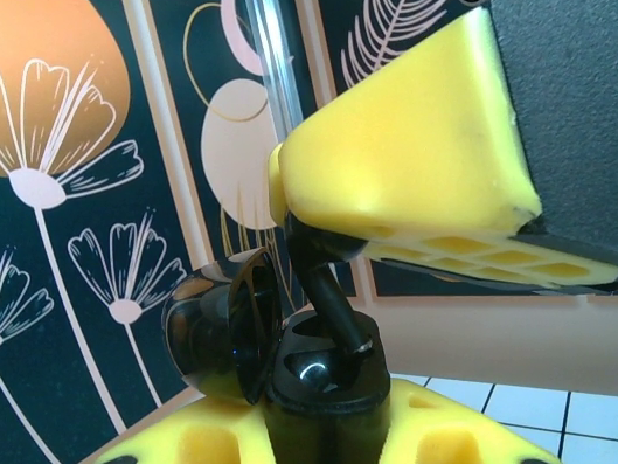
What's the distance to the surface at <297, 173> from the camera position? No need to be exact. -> That's 76 millimetres.
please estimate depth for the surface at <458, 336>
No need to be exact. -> 770 millimetres, roughly.
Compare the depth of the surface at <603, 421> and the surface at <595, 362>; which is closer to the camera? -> The surface at <603, 421>, by the look of it.
